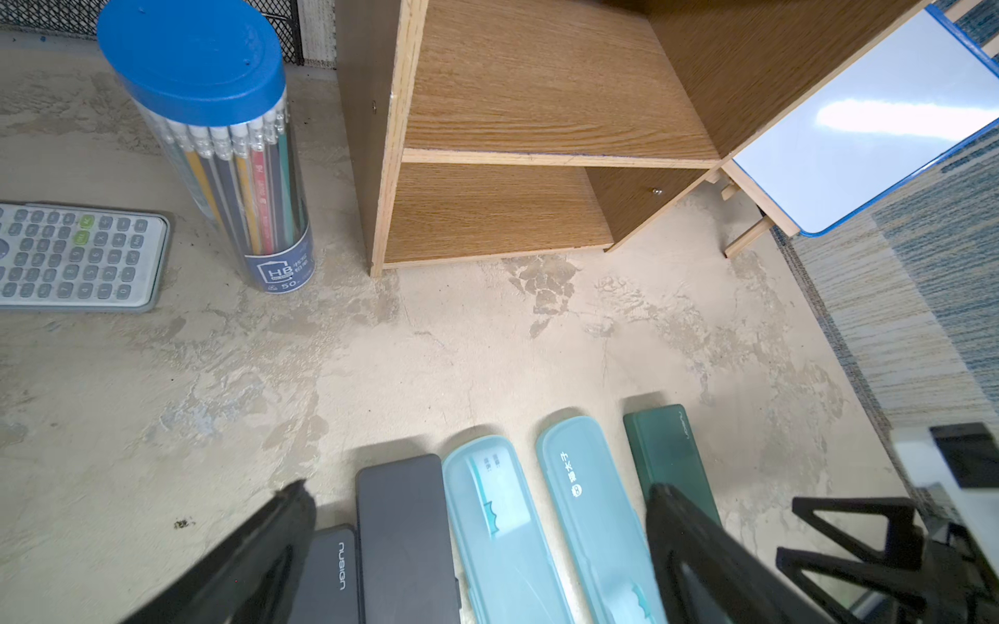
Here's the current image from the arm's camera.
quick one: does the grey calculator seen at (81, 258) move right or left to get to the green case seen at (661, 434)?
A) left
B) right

B

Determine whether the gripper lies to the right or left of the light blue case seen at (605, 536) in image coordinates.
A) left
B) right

A

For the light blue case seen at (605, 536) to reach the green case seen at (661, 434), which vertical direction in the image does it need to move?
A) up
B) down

A

